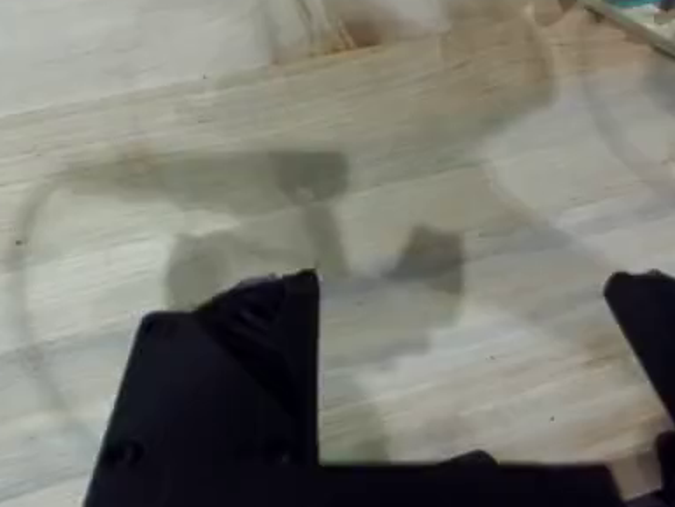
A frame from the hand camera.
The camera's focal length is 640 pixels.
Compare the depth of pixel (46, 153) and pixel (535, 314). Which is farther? pixel (535, 314)
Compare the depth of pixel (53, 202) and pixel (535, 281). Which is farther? pixel (535, 281)
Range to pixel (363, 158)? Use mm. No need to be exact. approx. 425 millimetres
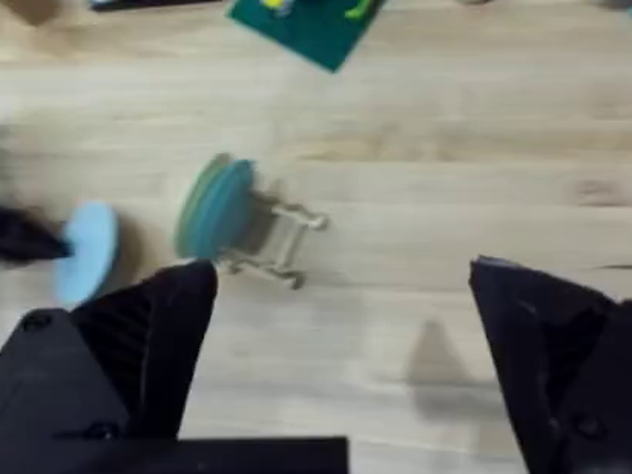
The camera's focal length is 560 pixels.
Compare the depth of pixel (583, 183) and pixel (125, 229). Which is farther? pixel (125, 229)
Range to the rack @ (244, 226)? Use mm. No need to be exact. approx. 590 millimetres
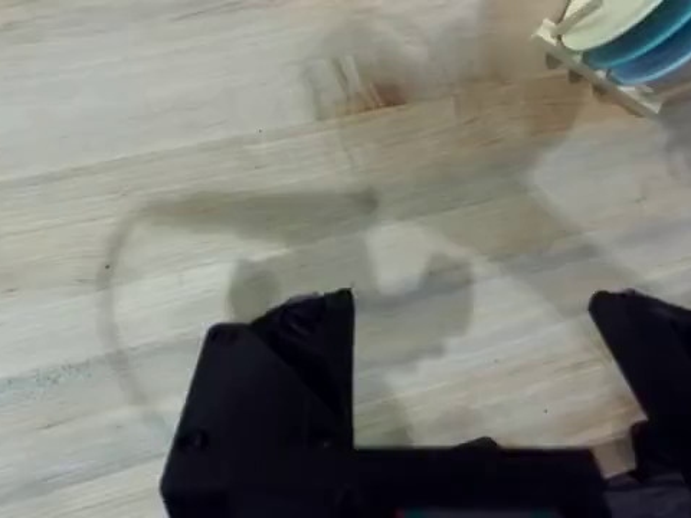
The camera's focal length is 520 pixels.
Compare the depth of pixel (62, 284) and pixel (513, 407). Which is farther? pixel (513, 407)
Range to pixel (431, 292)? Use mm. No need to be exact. approx. 435 millimetres
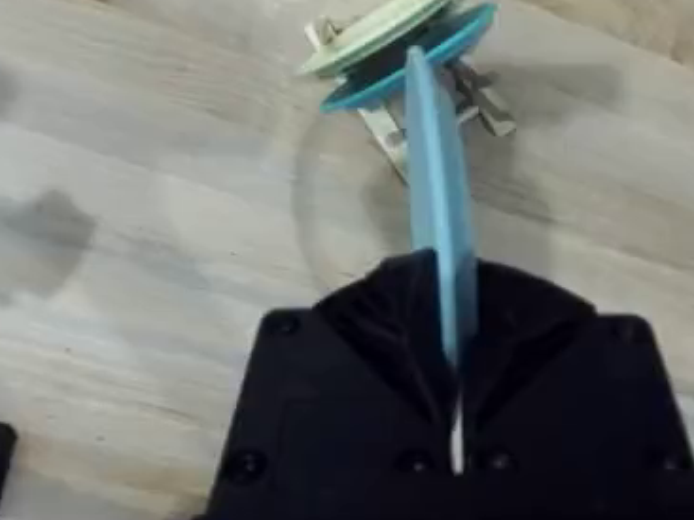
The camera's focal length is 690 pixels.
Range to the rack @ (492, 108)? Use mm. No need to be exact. approx. 446 millimetres
